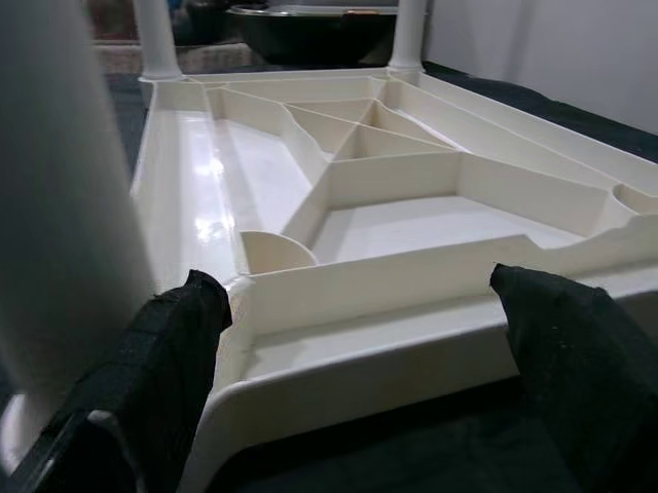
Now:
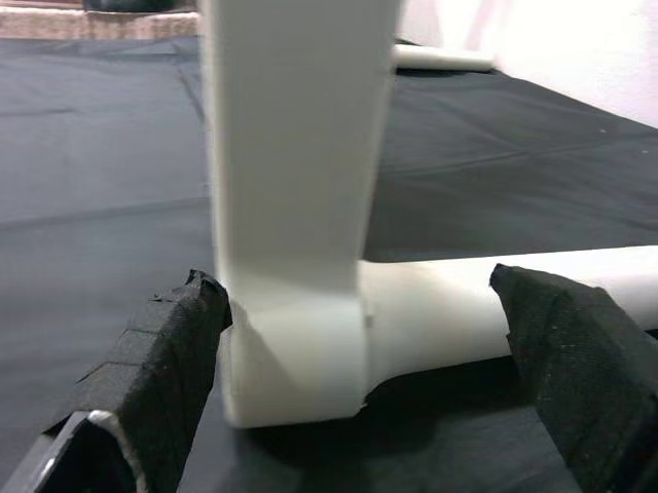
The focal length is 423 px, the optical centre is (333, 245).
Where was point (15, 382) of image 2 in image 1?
hidden
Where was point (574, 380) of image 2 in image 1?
on the gripper
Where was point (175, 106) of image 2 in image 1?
hidden
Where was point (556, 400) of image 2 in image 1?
on the gripper
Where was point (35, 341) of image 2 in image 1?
hidden
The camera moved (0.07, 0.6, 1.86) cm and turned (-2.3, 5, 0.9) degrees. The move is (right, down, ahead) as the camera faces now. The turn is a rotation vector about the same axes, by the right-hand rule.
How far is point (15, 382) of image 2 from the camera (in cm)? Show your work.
Same point in image 1: hidden, so can't triangulate
Estimated depth ≈ 13.4 cm
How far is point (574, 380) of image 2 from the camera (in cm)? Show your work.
Same point in image 1: it moves with the camera, so can't triangulate
Estimated depth ≈ 7.6 cm
